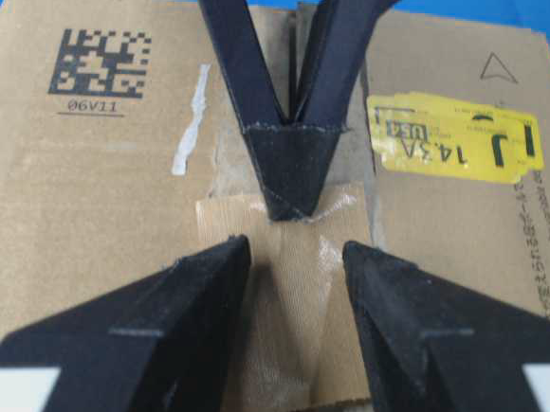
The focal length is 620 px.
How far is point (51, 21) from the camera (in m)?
0.212
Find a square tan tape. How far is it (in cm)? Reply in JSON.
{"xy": [285, 320], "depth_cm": 16.0}
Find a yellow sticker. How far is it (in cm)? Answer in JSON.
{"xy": [454, 140], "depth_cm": 20.6}
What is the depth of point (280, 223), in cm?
17.3
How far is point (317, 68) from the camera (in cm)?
14.9
